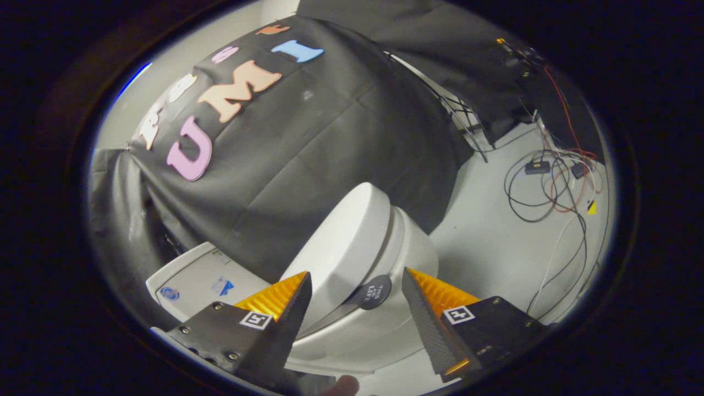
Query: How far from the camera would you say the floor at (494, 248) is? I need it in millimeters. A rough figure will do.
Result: 442
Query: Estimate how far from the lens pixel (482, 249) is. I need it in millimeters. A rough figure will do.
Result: 485
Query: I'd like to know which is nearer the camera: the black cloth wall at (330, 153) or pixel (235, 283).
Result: pixel (235, 283)
